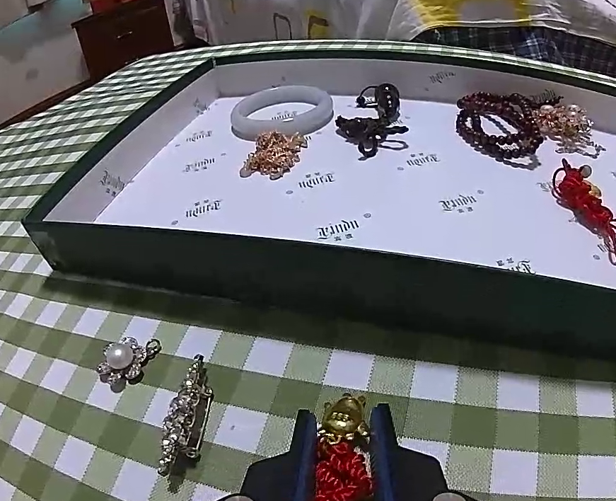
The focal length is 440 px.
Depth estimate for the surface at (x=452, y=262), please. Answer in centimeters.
approximately 12.0 cm
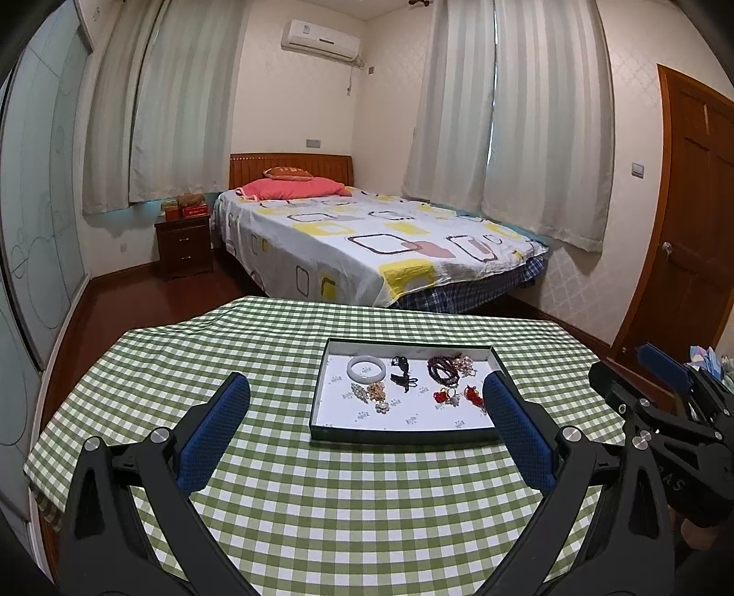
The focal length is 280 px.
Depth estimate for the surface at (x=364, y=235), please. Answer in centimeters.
approximately 107.9 cm
